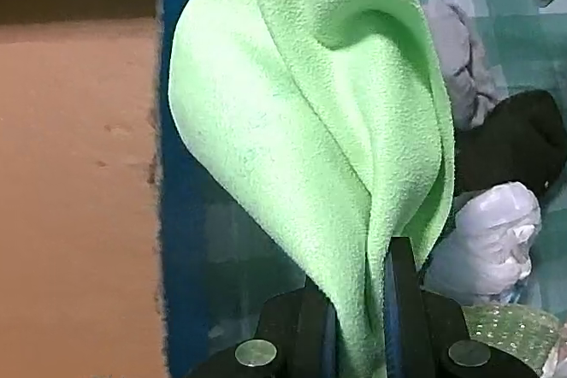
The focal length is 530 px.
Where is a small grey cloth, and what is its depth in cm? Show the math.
Location: (460, 50)
Opposite edges: (448, 2), (480, 124)
Size in the image = √((480 - 448)² + (124 - 2)²) = 126 px
Actual size ≈ 6.3 cm
Distance from the camera = focal length × actual size / size in the image = 530 × 6.3 / 126 = 26.5 cm
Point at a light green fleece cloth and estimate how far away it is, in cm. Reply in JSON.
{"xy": [308, 92], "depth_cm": 11.6}
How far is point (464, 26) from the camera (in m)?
0.248
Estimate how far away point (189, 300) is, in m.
0.195
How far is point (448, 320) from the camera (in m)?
0.092
